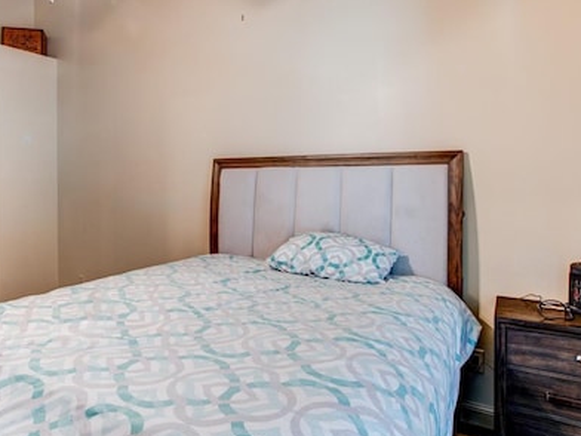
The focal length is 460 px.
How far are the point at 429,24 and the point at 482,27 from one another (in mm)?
255

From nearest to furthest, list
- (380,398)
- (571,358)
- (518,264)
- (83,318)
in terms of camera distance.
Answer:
(380,398) < (83,318) < (571,358) < (518,264)

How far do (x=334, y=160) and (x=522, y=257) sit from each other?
105 centimetres

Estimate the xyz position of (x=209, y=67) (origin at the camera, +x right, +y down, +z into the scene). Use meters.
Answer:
(-0.56, -1.03, 3.05)

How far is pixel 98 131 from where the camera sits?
3.53 m

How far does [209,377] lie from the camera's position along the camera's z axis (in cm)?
108

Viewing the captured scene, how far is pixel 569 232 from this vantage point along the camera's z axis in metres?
2.34

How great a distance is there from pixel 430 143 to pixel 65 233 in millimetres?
3005

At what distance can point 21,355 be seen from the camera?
1.15 metres

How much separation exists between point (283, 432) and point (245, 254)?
2.03m

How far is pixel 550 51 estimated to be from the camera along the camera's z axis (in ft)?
7.59

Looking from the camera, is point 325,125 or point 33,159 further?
point 33,159

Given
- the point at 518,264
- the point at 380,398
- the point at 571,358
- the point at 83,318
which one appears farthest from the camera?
the point at 518,264

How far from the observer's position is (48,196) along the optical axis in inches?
147

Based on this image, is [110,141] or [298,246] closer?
[298,246]

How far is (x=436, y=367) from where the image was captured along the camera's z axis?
1469 millimetres

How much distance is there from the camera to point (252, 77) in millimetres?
2926

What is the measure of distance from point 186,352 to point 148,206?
230cm

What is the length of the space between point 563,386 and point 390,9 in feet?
6.46

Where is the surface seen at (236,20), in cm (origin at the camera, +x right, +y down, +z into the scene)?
(-36, -131, 294)

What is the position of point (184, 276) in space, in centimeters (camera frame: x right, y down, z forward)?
(-52, 28, 219)

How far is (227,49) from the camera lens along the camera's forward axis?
9.79 ft

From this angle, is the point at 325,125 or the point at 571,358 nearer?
the point at 571,358
